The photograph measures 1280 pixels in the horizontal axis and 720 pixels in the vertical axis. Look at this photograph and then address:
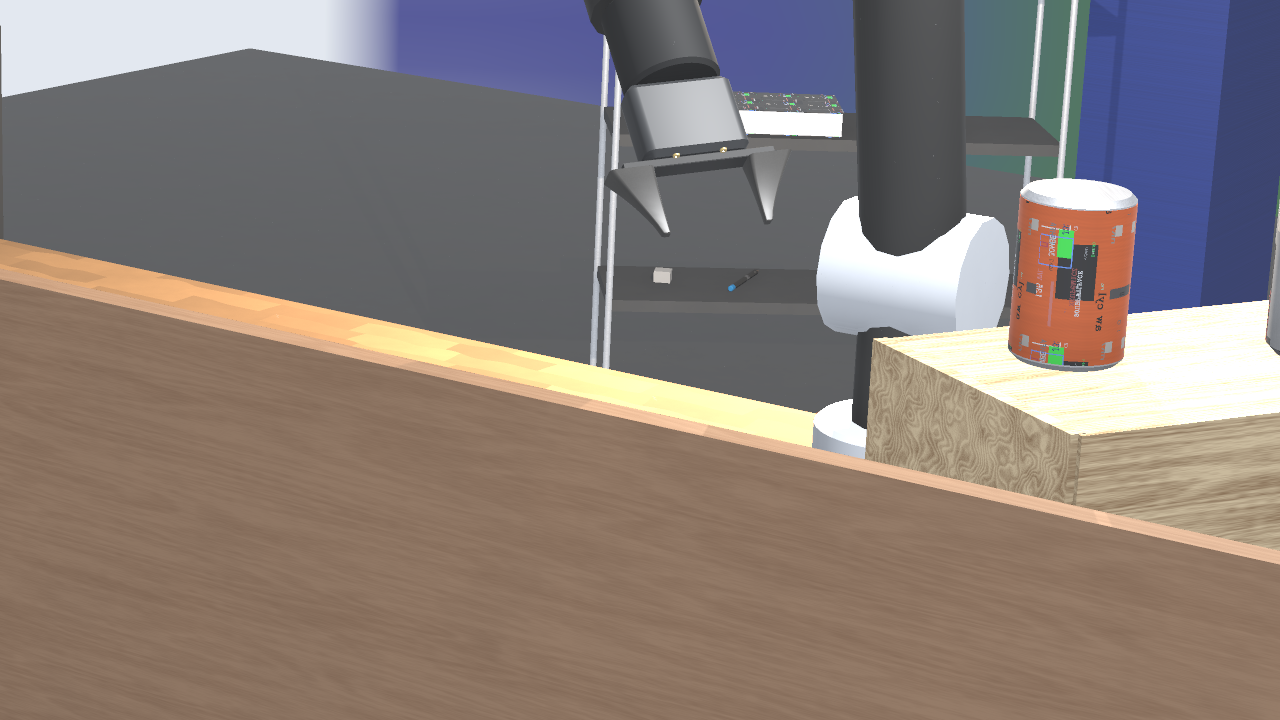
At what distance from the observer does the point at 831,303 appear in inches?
91.67

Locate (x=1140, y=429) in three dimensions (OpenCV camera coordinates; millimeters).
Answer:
(297, 41, 1801)

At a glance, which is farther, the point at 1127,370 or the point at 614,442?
the point at 1127,370

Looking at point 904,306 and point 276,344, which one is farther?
point 904,306

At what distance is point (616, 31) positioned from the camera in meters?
2.07

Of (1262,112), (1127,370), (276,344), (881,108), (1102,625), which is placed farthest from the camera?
(1262,112)

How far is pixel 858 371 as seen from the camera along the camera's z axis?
92.63 inches

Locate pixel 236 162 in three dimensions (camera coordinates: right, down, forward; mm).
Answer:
(-906, -444, 6825)

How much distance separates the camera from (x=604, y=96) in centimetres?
410.2

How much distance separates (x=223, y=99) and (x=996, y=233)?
17.641 ft

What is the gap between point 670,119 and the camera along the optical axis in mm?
2042

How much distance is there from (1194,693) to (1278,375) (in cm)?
44.7

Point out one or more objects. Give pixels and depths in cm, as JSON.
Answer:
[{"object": "can", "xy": [1072, 274], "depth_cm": 189.5}]

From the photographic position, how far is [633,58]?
6.734 ft

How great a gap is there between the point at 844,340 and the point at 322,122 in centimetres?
211.4

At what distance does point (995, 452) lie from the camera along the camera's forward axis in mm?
1854

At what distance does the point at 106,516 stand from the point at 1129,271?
661 mm

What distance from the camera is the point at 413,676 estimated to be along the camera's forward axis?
1.80 m
